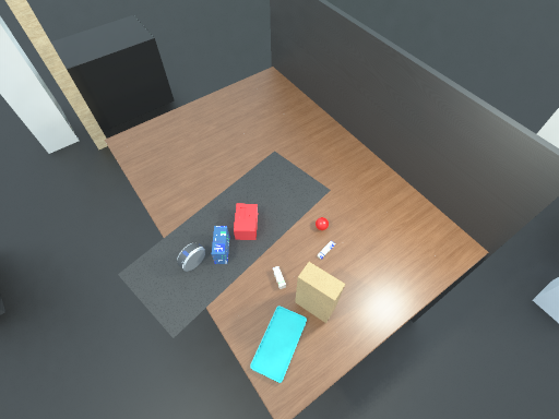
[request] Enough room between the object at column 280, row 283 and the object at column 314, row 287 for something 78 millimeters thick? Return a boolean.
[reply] false
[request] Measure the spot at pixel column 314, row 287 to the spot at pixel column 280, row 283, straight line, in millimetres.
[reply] 201
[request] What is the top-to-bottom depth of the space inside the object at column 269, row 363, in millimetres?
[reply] 10
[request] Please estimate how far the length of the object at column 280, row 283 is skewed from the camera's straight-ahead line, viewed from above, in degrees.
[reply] 20
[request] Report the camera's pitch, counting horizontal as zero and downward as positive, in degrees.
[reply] 57
